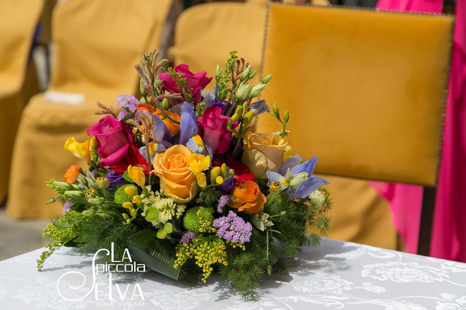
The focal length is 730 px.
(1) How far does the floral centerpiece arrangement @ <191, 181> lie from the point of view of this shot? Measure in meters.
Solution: 1.019 meters.
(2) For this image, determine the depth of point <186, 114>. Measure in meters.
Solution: 1.035 meters.
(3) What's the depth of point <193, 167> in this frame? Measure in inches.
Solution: 39.3 inches.
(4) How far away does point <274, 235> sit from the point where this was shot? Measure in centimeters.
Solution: 109.5 centimeters.
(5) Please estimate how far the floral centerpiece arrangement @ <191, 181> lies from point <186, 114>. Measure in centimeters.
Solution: 9.7 centimeters.
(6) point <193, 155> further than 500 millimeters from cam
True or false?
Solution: True.
